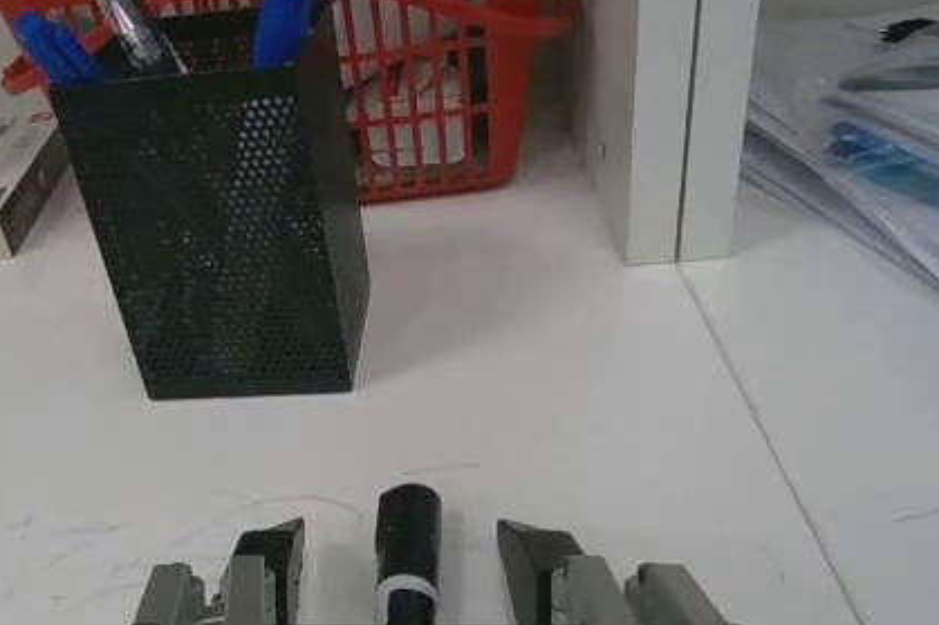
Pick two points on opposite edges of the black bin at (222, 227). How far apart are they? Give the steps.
Actual size ≈ 12.3 cm
Endpoints: (183, 18), (253, 392)
Size in pixels = √((253 - 183)² + (392 - 18)²) = 380 px
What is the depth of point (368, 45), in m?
0.341
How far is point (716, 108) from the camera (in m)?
0.286
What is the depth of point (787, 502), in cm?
22.2
